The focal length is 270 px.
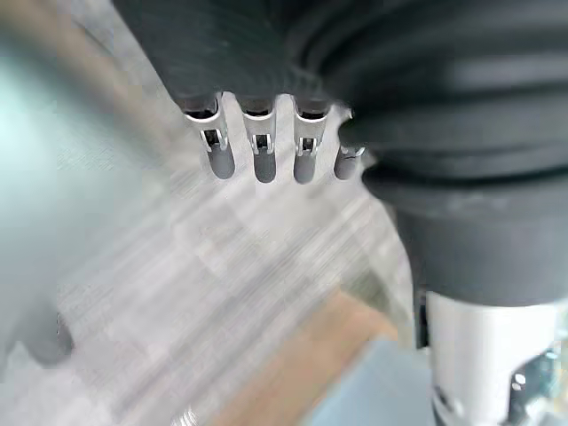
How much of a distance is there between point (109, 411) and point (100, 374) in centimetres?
7.4

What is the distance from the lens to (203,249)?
0.562 metres

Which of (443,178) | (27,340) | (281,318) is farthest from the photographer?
(281,318)

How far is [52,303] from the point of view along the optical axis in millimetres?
448

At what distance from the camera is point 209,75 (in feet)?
0.274

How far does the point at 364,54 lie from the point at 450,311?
0.059 meters

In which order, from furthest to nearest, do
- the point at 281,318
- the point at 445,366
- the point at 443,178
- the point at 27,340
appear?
the point at 281,318, the point at 27,340, the point at 445,366, the point at 443,178

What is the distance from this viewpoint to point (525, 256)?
1.86 inches

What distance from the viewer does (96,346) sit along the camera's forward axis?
0.480 meters

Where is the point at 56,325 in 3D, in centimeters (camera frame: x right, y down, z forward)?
(-39.6, 17.9, 45.3)

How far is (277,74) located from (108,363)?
609mm

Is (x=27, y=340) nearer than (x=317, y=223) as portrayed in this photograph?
Yes

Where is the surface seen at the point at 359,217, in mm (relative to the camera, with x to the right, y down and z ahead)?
(187, -5, 736)

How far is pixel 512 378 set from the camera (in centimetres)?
6.1

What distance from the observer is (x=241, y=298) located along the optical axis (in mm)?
587

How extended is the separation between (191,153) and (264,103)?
0.463 metres

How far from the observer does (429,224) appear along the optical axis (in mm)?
55

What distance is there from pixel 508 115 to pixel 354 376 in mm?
572

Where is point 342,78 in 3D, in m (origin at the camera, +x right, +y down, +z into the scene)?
(0.011, -0.031, 0.059)

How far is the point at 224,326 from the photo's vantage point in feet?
1.881

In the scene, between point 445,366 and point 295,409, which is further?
point 295,409

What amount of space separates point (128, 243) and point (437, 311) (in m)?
0.534

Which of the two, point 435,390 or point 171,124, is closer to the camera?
point 435,390
